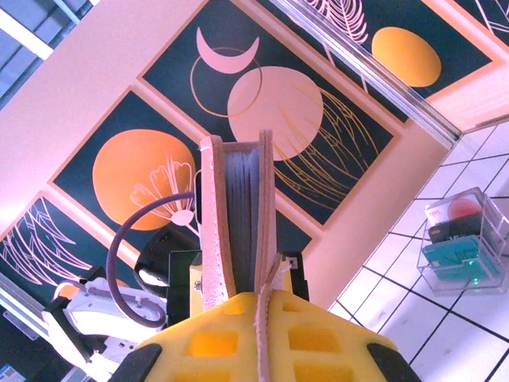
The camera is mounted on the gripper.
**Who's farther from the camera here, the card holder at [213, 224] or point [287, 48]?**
It's point [287, 48].

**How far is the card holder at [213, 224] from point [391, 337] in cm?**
About 50.5 centimetres.

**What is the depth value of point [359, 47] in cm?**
80.5 centimetres from the camera.

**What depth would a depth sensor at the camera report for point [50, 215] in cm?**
I'd say 78.4 centimetres.

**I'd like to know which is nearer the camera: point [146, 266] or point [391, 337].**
Point [146, 266] is closer to the camera.

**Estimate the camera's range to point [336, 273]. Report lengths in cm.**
About 80.7 centimetres from the camera.

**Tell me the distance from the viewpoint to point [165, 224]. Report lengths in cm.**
Roughly 79.1 centimetres from the viewpoint.

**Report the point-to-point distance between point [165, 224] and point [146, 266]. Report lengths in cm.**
Roughly 51.3 centimetres in a straight line.

